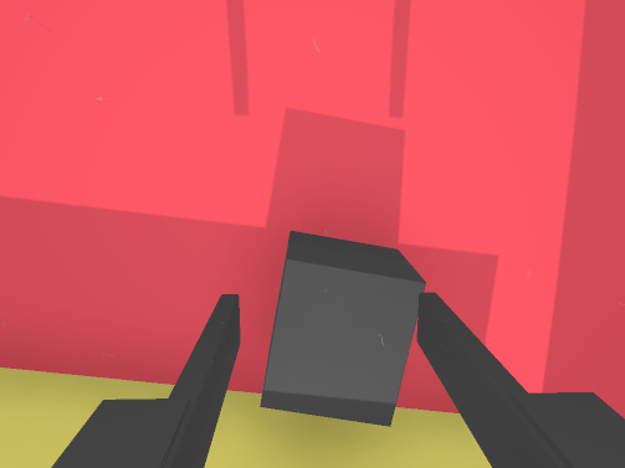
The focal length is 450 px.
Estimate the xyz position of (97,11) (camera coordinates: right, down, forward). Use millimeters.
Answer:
(-93, -96, 194)

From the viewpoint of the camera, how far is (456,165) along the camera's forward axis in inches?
8.31

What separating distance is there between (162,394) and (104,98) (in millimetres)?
143

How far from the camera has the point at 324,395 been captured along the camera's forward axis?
17.7cm

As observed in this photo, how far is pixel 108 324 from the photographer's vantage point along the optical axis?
0.735ft

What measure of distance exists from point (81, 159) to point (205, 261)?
0.073 m

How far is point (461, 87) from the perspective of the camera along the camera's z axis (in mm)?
204

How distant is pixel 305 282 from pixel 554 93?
14.5 cm

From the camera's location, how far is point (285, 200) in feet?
0.698

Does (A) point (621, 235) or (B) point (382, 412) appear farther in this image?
(A) point (621, 235)

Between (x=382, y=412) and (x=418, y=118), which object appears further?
(x=418, y=118)

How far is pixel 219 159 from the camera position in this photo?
0.208 metres

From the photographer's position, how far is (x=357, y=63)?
201 mm

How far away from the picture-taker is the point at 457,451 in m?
0.208

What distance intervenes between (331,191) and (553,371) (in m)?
0.151

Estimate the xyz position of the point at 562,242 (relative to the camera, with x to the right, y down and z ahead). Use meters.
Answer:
(0.123, 0.004, 0.220)
